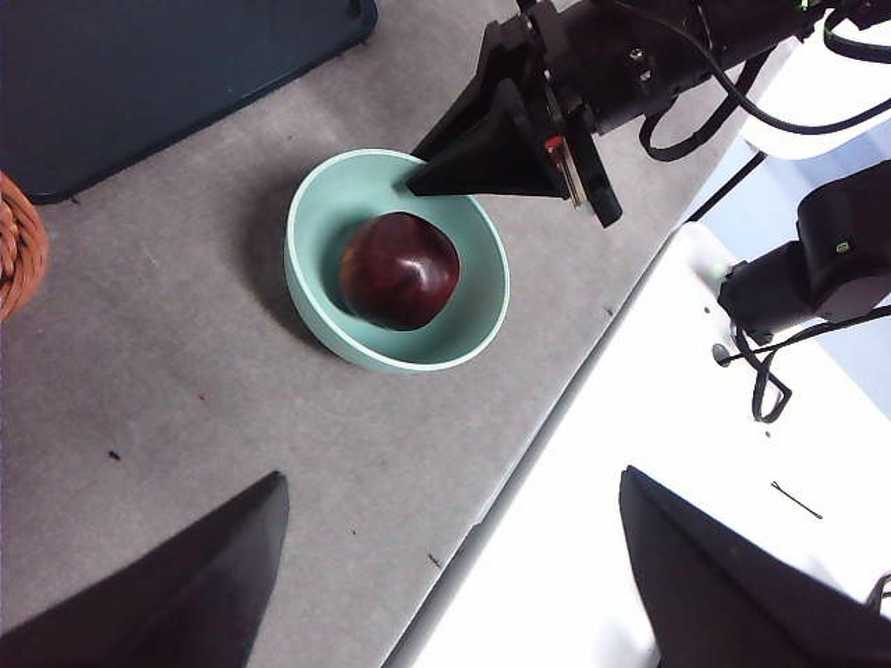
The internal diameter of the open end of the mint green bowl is 11 cm.
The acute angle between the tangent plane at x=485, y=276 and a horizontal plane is 71°.
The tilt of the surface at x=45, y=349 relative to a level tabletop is 0°.
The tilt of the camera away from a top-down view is 35°.
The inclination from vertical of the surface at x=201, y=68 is 90°.
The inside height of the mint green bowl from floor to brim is 6 cm.
